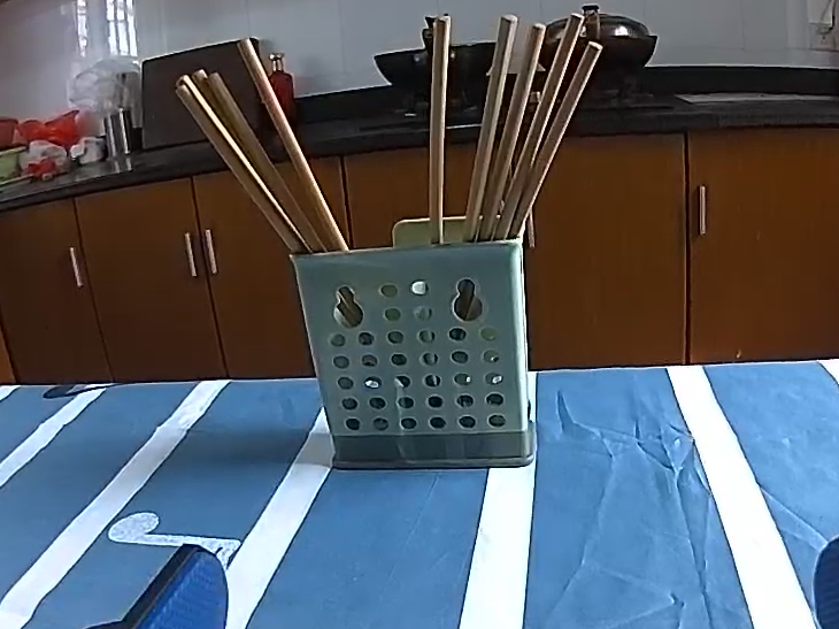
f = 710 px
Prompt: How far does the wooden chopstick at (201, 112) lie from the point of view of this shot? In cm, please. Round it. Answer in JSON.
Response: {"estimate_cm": 33}

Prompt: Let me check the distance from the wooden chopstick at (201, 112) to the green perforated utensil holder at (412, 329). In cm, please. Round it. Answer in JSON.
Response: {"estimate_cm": 17}

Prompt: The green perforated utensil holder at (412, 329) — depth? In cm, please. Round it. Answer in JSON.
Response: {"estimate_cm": 41}

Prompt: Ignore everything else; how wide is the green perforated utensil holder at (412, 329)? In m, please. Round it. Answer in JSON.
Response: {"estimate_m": 0.13}

